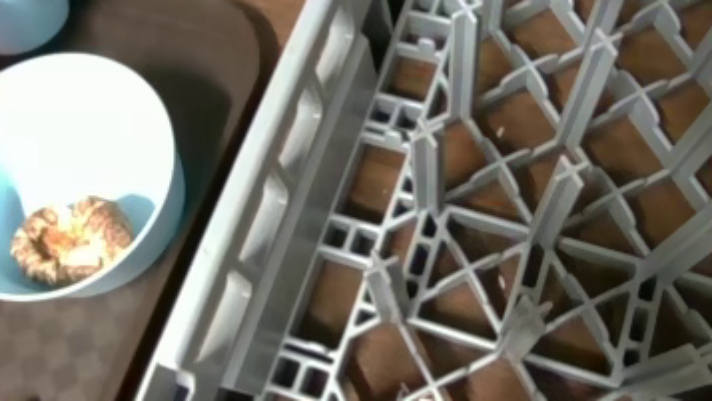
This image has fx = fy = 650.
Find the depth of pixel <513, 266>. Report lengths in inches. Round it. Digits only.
11
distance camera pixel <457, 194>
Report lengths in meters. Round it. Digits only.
0.30
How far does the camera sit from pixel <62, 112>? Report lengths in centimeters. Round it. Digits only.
33
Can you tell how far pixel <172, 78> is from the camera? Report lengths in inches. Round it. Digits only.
14
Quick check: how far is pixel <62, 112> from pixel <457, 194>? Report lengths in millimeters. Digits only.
198
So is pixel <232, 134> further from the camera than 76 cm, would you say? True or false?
false
